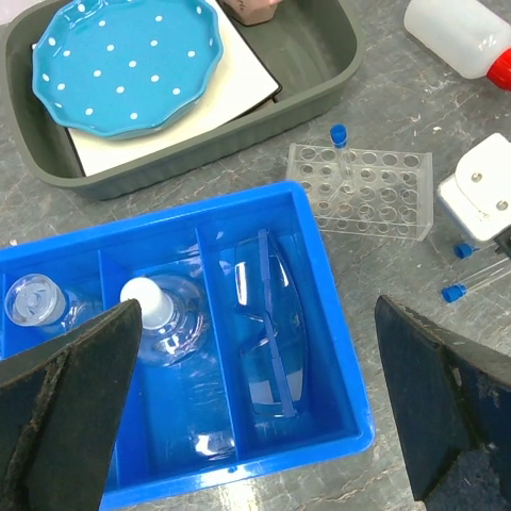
[INFO] gripper lateral delta to the blue dotted plate at pixel (122, 66): left by 14.2 centimeters
[INFO] fingers to the blue dotted plate at pixel (122, 66) forward along the tool axis: 34.5 centimeters
